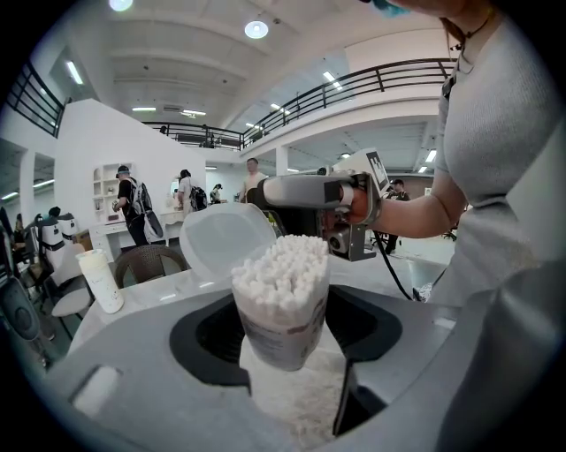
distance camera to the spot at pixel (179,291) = 1.1 ft
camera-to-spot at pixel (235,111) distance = 16.7 ft
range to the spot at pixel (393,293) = 1.0 ft
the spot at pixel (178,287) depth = 1.2 ft
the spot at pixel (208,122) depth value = 19.1 ft
